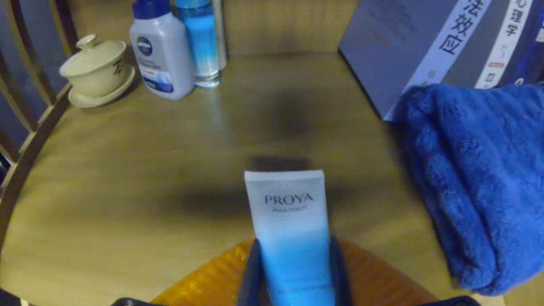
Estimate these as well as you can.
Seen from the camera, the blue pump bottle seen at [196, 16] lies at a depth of 22.6 cm.
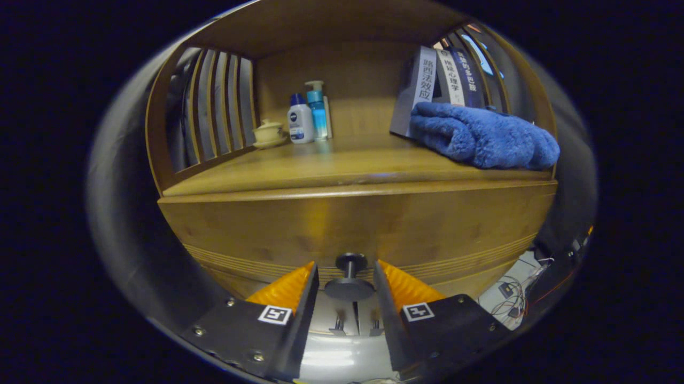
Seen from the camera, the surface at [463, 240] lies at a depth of 13.3 cm.
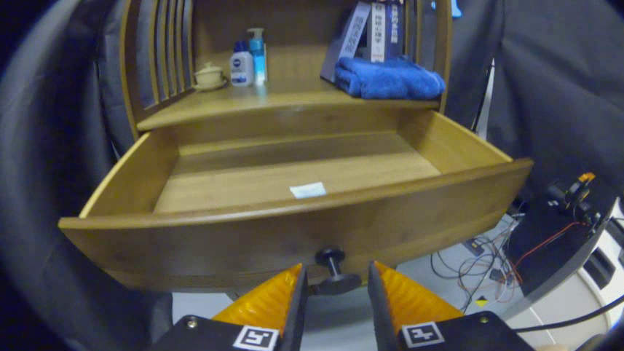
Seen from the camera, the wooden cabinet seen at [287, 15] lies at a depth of 51.7 cm.
